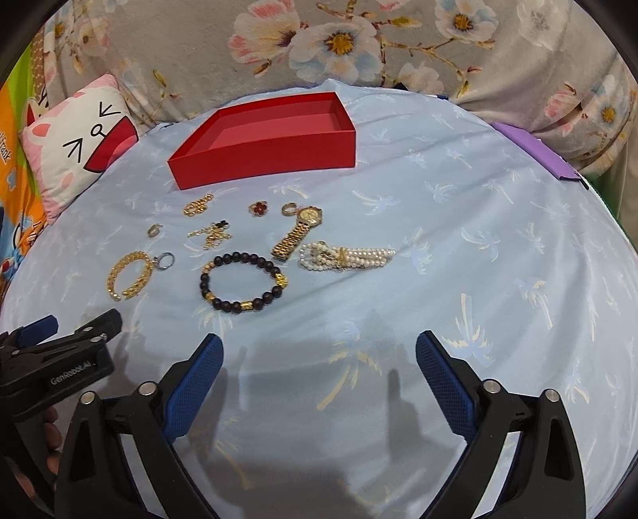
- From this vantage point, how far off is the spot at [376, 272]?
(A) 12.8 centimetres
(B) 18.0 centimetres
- B
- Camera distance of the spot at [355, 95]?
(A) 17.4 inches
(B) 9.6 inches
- A
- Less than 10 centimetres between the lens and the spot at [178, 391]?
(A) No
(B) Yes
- B
